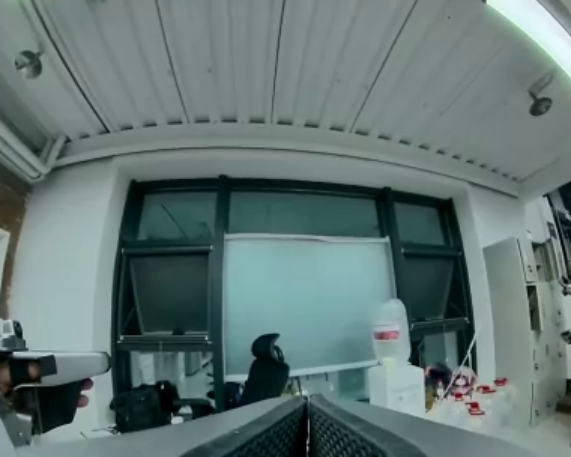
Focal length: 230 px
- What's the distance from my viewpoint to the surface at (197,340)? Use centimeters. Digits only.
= 158.6
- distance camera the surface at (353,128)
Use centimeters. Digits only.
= 199.8
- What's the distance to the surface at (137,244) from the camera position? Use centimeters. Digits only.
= 183.4
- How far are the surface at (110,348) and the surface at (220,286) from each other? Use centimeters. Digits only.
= 104.8
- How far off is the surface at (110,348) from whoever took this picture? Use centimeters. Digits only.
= 144.4
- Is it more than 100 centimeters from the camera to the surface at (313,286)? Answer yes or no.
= yes
